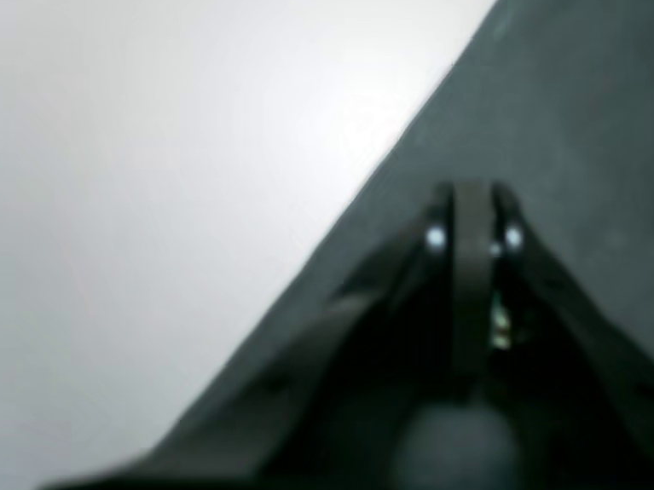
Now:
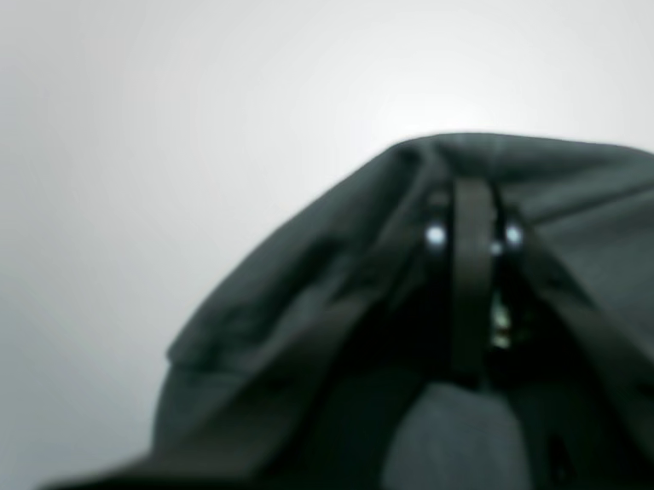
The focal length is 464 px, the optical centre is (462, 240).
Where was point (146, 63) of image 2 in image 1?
out of view
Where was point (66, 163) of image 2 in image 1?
out of view
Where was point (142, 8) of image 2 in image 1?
out of view
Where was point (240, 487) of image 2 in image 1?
on the gripper
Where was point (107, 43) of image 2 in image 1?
out of view
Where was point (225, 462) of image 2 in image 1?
on the gripper
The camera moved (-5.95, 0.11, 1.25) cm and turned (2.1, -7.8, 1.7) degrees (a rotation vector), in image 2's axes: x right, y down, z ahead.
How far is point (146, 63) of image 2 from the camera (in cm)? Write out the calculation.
Same point in image 1: out of view, so can't triangulate
Depth by eye ≈ 14.1 cm
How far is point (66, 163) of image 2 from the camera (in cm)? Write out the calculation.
Same point in image 1: out of view, so can't triangulate
Depth by eye ≈ 13.7 cm
